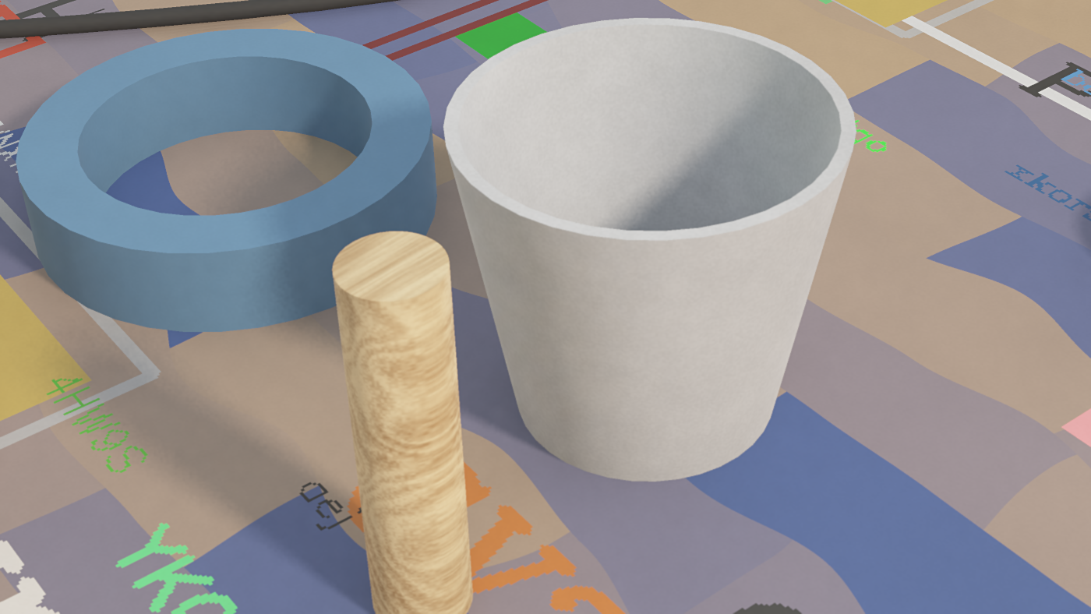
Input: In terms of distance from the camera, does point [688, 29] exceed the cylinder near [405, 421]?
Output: Yes
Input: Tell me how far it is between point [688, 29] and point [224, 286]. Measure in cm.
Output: 13 centimetres
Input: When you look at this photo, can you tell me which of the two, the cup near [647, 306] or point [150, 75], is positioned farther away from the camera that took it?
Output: Point [150, 75]
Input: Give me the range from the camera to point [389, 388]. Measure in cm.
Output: 33 centimetres
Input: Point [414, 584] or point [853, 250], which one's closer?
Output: Point [414, 584]
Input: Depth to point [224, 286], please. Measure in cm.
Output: 44 centimetres
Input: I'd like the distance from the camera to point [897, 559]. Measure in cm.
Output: 38 centimetres
